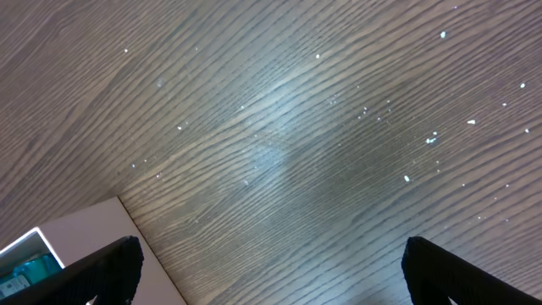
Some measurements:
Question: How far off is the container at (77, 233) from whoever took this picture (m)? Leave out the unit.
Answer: 0.262

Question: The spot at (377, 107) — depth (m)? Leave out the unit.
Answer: 0.281

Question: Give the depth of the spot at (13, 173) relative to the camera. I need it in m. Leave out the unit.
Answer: 0.357

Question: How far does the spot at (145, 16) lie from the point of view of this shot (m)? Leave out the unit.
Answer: 0.308

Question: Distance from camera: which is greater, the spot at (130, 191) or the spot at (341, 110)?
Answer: spot at (130, 191)

